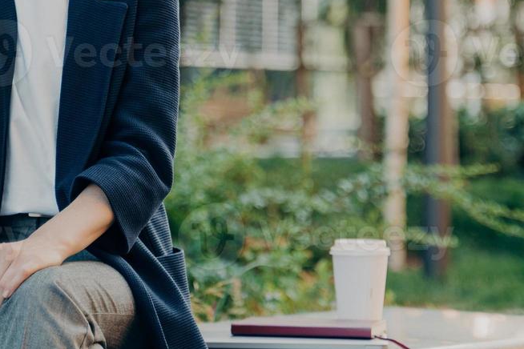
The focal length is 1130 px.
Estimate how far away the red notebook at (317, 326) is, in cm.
259.6
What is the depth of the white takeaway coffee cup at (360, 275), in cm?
272.9
